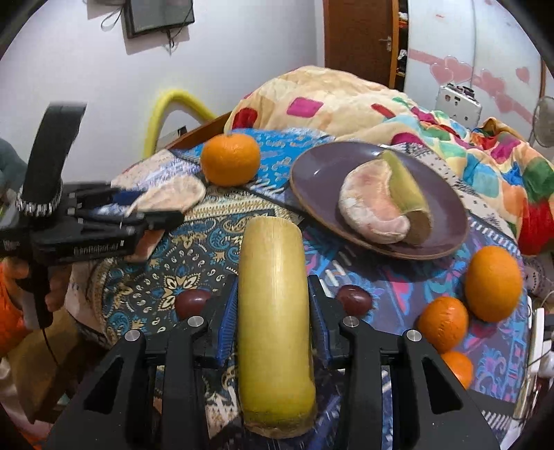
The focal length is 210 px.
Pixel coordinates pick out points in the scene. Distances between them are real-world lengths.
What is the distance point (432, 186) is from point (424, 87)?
1.844 metres

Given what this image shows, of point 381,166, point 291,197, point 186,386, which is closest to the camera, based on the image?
point 186,386

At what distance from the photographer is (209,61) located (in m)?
1.026

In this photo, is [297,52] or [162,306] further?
[297,52]

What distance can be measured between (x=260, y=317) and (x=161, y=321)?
7.9cm

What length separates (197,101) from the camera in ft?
3.605

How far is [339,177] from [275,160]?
0.087m

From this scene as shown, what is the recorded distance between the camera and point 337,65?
6.345 ft

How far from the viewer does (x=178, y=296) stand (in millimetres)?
122

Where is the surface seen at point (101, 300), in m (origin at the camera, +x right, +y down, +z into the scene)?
(-0.141, 0.059, 0.129)

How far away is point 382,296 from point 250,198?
148mm

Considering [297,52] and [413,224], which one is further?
[297,52]

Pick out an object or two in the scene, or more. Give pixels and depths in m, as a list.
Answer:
- purple plate (319, 173): 0.218 m
- segment (173, 194): 0.197 m

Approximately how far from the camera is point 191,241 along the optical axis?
17.4 cm

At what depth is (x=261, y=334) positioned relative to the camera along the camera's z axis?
0.085 metres

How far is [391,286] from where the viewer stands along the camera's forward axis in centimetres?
13.1

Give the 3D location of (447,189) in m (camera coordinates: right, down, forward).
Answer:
(0.202, -0.046, 0.180)

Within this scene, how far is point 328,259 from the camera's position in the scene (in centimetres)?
15.3
